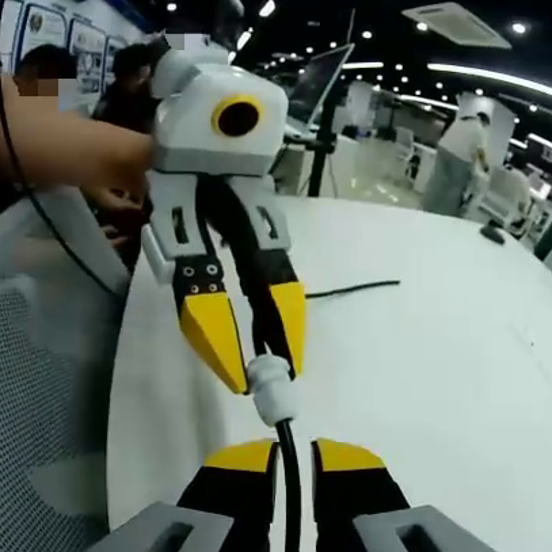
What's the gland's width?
0.019 meters.
